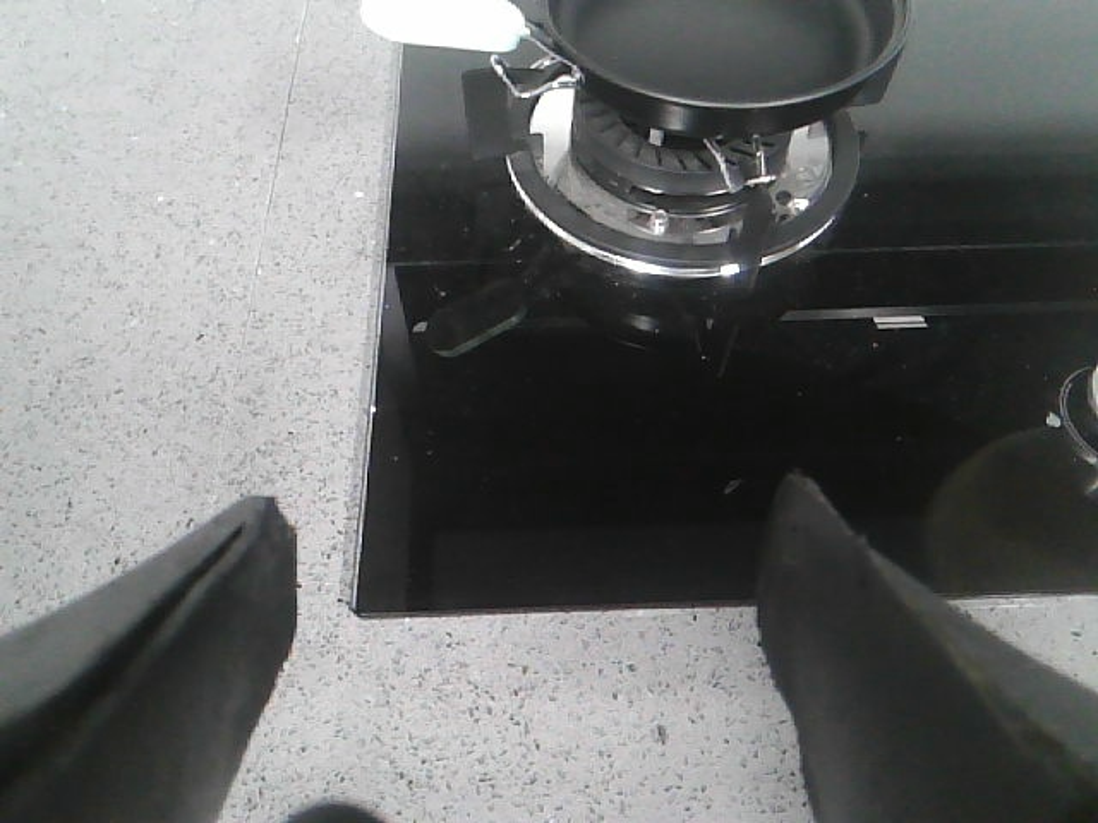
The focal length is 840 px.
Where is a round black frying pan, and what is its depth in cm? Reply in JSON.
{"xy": [688, 67], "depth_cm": 36.8}
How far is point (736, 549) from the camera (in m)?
0.321
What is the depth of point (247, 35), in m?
0.497
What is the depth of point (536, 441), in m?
0.347
